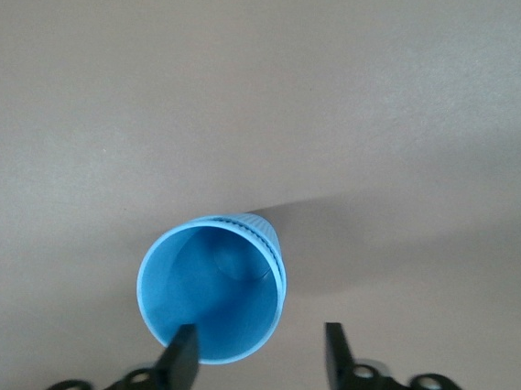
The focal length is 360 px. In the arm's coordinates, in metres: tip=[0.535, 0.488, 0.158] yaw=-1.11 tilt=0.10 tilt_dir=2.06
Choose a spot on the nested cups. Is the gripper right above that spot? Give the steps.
Nested cups: pixel (212, 291)
Where the gripper would land: (267, 318)
Gap right in the picture ≈ -0.052 m
Gap up in the picture ≈ -0.012 m, after correcting for the viewing angle (in raw pixels, the point is above the landing spot)
Picture right, in the arm's axes = (cos(yaw), sin(yaw)) = (cos(-1.11), sin(-1.11)) = (0.445, -0.896)
Picture up, in the arm's axes = (-sin(yaw), cos(yaw)) = (0.896, 0.445)
Move = gap right × picture right + gap up × picture up = -0.052 × (0.445, -0.896) + (-0.012) × (0.896, 0.445) = (-0.034, 0.041) m
New position = tip + move = (0.535, 0.488) + (-0.034, 0.041) = (0.501, 0.529) m
Length of the move = √((-0.034)² + 0.041²) = 0.053 m
Lined up (within 0.02 m)? 0.053 ≥ 0.02, so no
